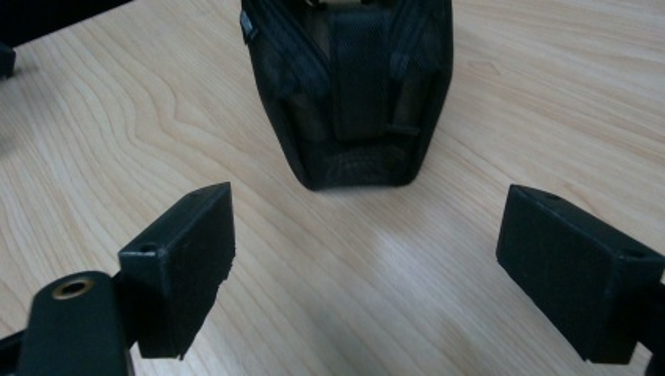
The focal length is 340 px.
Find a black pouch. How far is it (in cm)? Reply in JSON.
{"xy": [350, 94], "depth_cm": 11.8}
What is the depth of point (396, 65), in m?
0.121
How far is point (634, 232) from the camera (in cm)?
14.0
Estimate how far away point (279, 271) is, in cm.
14.4
